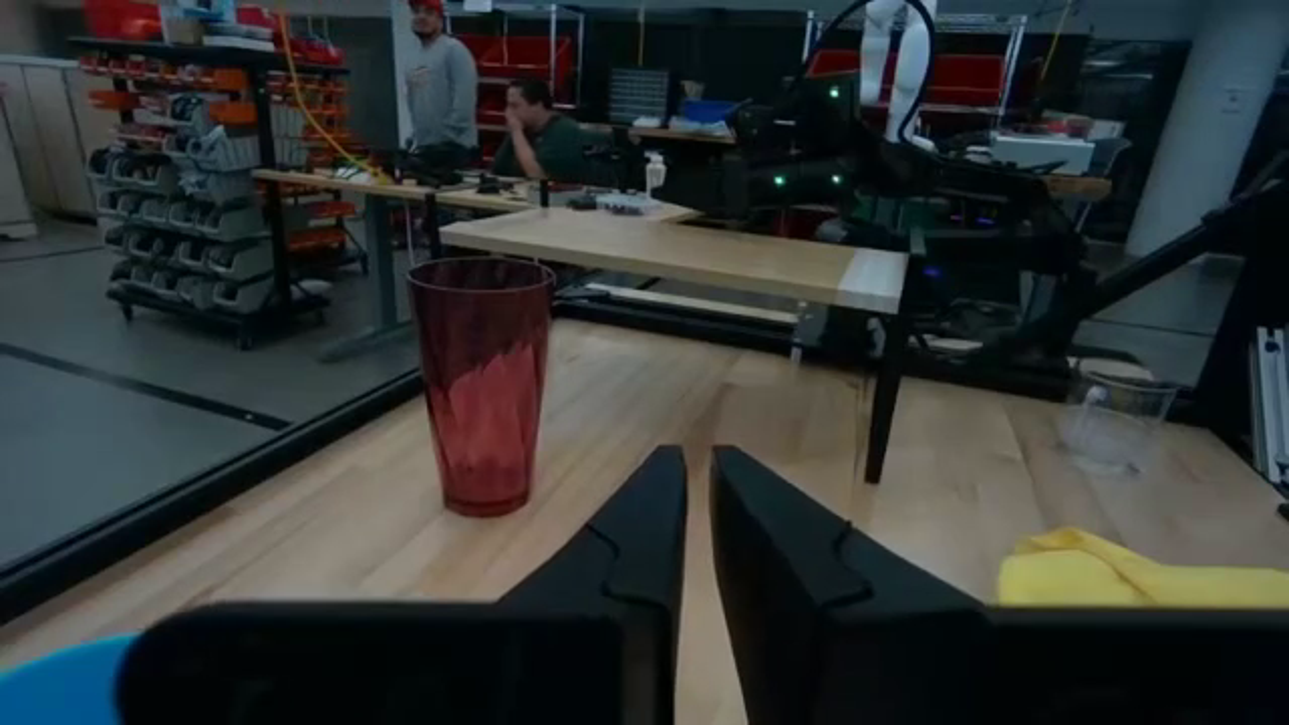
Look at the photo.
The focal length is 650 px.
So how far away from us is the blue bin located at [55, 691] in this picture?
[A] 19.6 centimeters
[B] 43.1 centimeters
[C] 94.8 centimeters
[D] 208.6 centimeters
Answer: A
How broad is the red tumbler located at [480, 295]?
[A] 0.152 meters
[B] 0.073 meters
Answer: B
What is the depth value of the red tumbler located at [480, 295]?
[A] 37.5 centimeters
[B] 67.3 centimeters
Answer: A
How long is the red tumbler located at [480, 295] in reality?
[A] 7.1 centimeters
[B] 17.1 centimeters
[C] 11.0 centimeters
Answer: B
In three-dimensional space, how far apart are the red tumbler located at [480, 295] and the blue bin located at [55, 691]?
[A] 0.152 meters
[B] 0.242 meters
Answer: B
